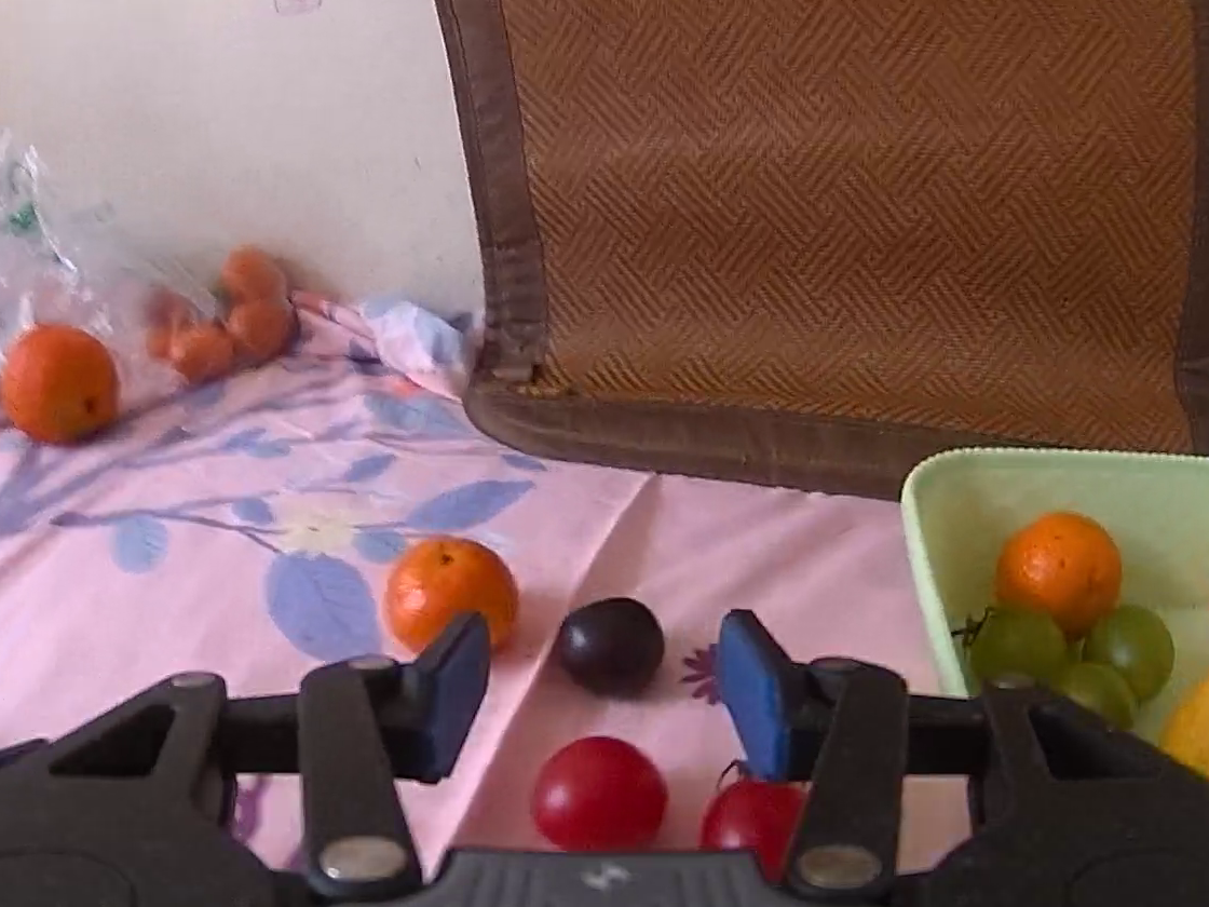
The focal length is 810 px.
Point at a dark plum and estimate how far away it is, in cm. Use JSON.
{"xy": [609, 644], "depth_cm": 21.4}
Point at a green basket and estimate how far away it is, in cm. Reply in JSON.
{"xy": [1203, 495], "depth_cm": 21.9}
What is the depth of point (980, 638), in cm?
19.9
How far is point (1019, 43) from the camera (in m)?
0.28
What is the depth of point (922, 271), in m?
0.35
